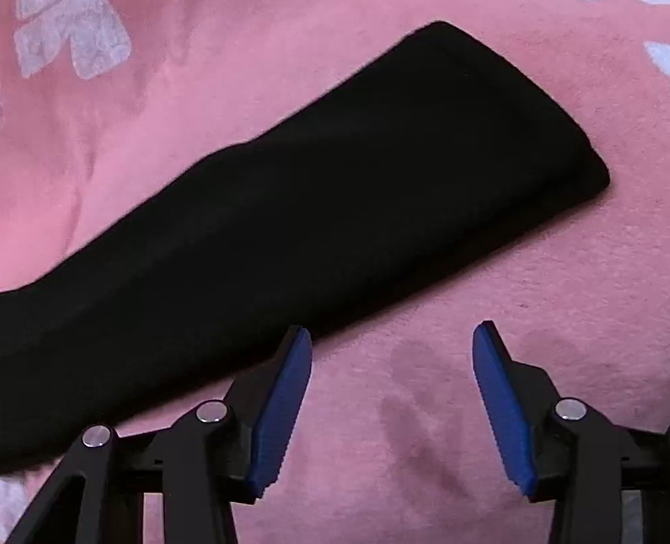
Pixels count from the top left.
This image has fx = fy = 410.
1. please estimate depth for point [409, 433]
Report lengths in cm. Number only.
14.2
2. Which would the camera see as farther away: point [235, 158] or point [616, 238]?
point [235, 158]
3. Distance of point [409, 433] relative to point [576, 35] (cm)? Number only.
23.3
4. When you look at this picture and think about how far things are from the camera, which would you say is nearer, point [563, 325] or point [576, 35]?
point [563, 325]
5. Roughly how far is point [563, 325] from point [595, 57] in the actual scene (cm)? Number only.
15.3
